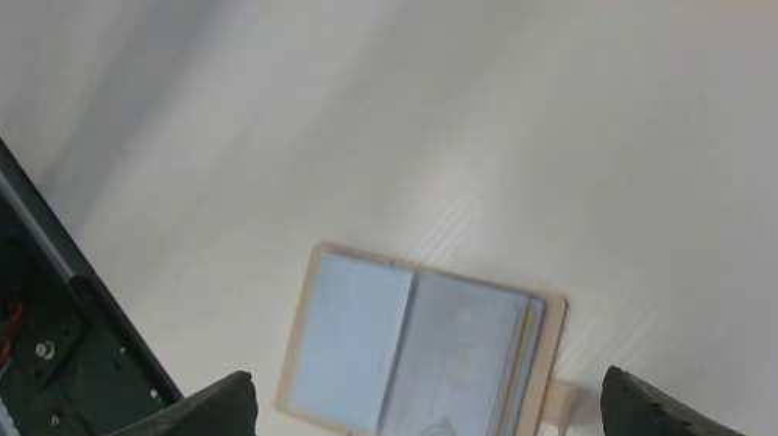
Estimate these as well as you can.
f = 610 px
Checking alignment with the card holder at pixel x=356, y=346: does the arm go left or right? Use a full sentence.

The side of the gripper that the card holder at pixel x=356, y=346 is on is the left.

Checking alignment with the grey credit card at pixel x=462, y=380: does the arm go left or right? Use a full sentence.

The side of the gripper that the grey credit card at pixel x=462, y=380 is on is the right.

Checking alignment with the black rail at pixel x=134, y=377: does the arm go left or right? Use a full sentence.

The side of the gripper that the black rail at pixel x=134, y=377 is on is the left.

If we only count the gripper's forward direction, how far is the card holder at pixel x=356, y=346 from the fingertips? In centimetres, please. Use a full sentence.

The approach depth from the fingertips to the card holder at pixel x=356, y=346 is about 12.8 centimetres.

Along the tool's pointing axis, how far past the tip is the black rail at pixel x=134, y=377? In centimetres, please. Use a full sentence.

Moving straight along its axis, the tool tip reaches the level of the black rail at pixel x=134, y=377 after 15.2 centimetres.

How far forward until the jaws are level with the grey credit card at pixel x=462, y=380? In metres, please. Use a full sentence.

The axial distance from the jaws to the grey credit card at pixel x=462, y=380 is 0.094 metres.

